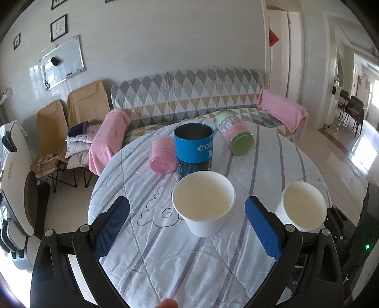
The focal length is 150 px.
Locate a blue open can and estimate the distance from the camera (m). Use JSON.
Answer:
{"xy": [194, 149], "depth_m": 0.216}

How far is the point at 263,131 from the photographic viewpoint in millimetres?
396

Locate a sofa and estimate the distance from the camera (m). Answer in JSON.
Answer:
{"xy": [184, 94], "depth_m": 1.228}

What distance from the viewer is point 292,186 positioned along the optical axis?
14.8cm

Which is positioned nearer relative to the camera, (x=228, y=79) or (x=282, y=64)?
(x=228, y=79)

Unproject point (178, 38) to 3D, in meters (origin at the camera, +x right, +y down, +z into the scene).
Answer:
(-0.077, -1.128, 1.069)

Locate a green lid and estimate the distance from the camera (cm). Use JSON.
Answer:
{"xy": [235, 137], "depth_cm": 30.0}

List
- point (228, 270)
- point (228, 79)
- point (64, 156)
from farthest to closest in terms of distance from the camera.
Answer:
point (228, 79) > point (64, 156) > point (228, 270)

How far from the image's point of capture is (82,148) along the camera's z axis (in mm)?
1002

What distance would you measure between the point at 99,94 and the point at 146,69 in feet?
1.679

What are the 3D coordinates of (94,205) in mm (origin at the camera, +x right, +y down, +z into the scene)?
(-190, 104, 248)

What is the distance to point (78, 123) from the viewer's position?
46.51 inches

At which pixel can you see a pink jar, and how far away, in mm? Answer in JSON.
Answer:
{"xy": [163, 155], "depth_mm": 280}

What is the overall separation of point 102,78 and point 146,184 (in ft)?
4.488

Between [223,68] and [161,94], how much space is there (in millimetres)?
721

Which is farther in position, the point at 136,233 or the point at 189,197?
the point at 136,233

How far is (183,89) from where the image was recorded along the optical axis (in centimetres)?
121.0

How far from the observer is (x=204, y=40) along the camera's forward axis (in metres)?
1.124

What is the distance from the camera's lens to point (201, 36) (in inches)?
42.88

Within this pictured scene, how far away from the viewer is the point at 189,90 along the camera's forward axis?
1222mm

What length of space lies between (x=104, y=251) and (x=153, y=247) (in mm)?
148
